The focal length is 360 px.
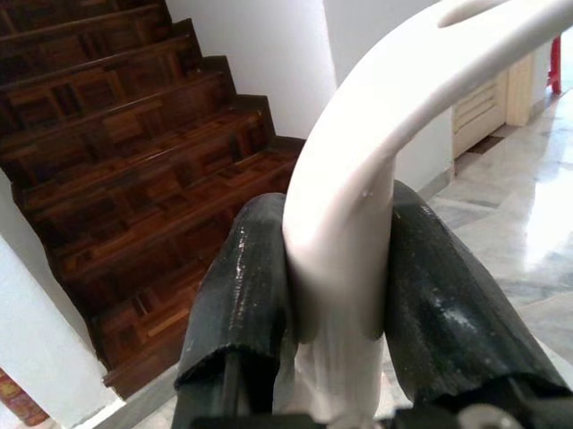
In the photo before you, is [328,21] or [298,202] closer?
[298,202]

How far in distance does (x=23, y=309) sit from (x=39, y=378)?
0.17 meters

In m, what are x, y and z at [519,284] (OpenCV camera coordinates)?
(0.670, 0.226, 1.050)

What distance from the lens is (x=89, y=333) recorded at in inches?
37.05

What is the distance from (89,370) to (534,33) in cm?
102.1

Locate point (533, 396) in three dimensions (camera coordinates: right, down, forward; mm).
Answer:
(53, 41, 79)

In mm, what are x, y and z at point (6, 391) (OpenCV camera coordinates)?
(-741, 487, 951)

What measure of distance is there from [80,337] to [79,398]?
15.3 cm

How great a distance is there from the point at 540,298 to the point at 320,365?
3.798 feet

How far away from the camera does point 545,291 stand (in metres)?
1.01

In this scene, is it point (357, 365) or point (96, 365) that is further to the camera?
point (96, 365)

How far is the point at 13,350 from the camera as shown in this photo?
0.77m

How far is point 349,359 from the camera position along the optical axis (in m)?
0.08

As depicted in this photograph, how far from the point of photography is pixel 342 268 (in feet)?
0.21

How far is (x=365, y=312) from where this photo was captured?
0.229 ft

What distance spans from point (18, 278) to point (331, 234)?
893 mm

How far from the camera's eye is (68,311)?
0.88 m

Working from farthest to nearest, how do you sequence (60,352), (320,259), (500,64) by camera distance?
1. (60,352)
2. (500,64)
3. (320,259)

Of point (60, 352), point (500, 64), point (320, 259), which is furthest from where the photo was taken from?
point (60, 352)

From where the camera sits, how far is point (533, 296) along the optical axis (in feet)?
3.30

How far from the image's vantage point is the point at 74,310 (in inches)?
37.11

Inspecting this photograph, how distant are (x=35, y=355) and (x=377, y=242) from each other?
978 millimetres

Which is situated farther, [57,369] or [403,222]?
[57,369]
